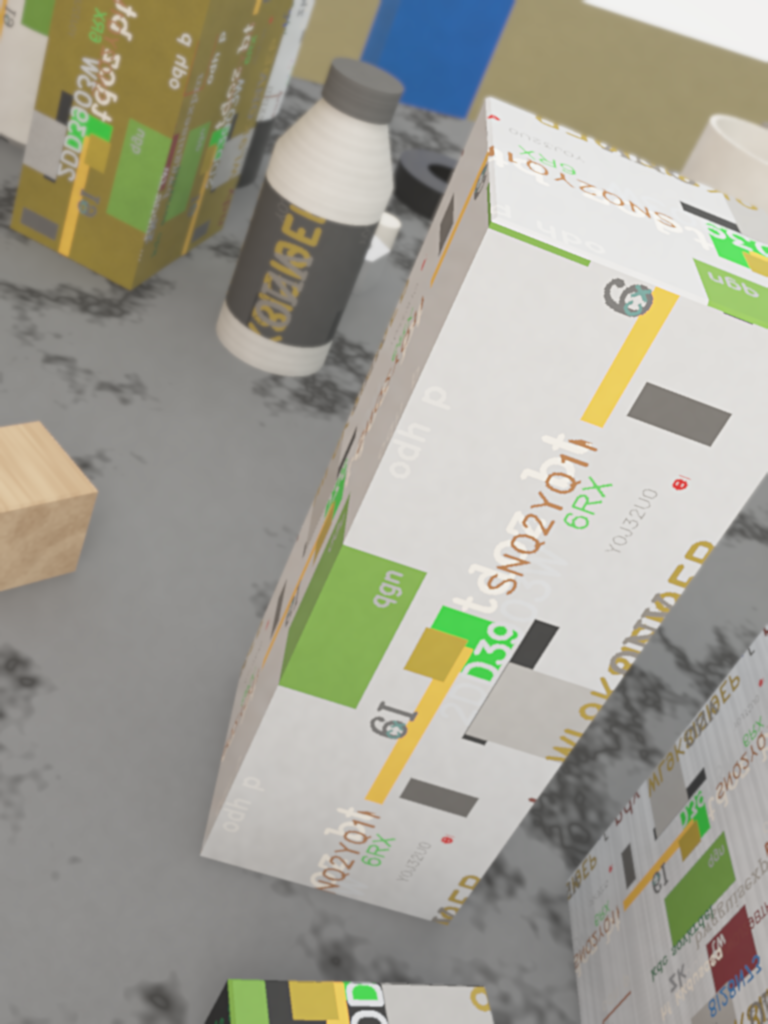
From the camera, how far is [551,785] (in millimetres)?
377

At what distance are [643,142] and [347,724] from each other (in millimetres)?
3784

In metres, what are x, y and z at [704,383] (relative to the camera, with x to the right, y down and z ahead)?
(0.060, -0.024, 0.218)

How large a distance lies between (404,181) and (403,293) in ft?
1.48

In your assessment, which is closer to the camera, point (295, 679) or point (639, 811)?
point (295, 679)

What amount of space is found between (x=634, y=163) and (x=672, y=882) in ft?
0.56

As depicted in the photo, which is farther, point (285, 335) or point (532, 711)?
point (285, 335)

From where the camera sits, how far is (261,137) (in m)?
0.63

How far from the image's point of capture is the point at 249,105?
1.782 feet

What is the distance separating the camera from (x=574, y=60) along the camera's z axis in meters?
4.29

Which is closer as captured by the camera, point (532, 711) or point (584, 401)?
point (584, 401)

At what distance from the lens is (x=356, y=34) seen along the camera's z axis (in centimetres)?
349.7

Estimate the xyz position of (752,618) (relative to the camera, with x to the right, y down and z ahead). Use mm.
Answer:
(157, 45, 498)

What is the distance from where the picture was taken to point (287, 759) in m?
0.28

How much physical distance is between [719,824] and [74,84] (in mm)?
380

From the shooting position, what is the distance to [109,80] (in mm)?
472

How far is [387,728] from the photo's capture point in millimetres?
276
